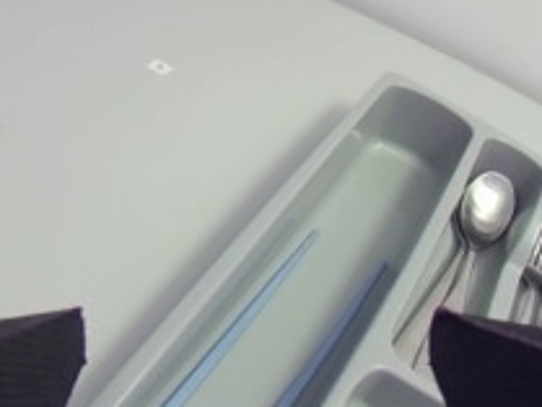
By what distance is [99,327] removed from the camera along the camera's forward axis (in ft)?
0.99

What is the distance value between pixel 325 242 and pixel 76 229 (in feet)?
0.53

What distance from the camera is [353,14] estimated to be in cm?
64.6

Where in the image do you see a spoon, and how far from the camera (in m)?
[475,216], 0.415 m

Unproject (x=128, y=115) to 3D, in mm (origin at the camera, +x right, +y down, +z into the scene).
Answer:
(-106, -65, 428)

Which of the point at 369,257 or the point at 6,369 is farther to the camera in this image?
the point at 369,257

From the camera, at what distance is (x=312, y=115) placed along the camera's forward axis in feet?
1.59

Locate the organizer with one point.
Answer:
(315,216)

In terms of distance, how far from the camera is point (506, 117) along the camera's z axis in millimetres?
572

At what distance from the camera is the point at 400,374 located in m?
0.28

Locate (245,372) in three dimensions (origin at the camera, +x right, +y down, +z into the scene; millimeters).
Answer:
(-14, 90, 307)

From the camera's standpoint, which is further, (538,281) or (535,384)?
(538,281)

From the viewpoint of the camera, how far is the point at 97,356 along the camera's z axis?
0.29 metres

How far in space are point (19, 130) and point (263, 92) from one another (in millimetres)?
204

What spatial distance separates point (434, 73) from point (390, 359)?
0.39 meters

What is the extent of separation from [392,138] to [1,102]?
30.8cm

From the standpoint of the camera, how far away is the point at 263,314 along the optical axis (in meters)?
0.34

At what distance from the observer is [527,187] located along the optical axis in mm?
424

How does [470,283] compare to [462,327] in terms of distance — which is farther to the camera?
[470,283]
